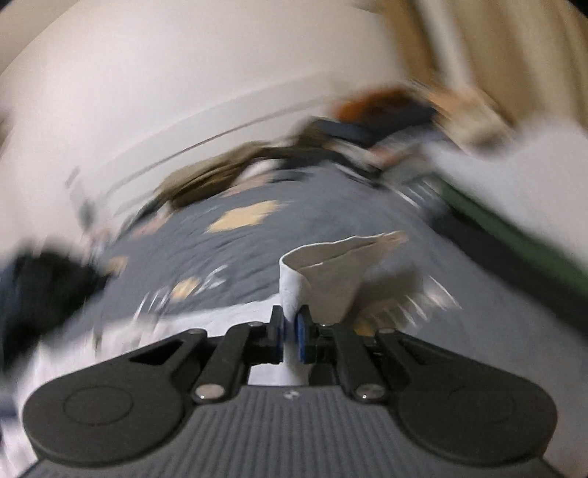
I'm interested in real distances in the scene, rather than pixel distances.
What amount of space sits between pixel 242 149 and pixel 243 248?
3.519 ft

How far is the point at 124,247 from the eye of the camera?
1.090 metres

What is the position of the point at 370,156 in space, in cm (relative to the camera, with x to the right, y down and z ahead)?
(18.4, -20.6, 58.2)

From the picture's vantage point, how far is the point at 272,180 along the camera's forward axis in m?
1.139

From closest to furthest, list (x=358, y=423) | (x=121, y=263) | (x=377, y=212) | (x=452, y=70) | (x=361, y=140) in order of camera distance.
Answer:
1. (x=358, y=423)
2. (x=377, y=212)
3. (x=361, y=140)
4. (x=121, y=263)
5. (x=452, y=70)

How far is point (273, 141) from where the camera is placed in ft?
5.375

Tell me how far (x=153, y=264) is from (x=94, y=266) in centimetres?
27.3

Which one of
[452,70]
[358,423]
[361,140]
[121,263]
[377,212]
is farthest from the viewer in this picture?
[452,70]

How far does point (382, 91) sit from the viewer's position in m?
0.584

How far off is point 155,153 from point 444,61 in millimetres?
1979

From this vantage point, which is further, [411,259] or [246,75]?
[246,75]

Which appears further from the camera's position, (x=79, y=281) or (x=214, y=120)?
(x=214, y=120)

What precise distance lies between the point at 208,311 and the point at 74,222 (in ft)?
7.007

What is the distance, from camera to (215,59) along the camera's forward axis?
1453mm

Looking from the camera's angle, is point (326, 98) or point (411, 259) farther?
point (326, 98)

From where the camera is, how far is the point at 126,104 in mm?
1472

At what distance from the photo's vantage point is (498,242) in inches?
8.78

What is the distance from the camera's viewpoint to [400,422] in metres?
0.043

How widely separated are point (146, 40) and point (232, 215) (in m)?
1.662

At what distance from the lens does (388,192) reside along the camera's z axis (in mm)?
540

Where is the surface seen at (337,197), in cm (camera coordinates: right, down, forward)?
(11.1, -11.8, 63.9)

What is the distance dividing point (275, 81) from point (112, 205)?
1.429m

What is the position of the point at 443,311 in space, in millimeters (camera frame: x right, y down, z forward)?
(140, 60, 218)
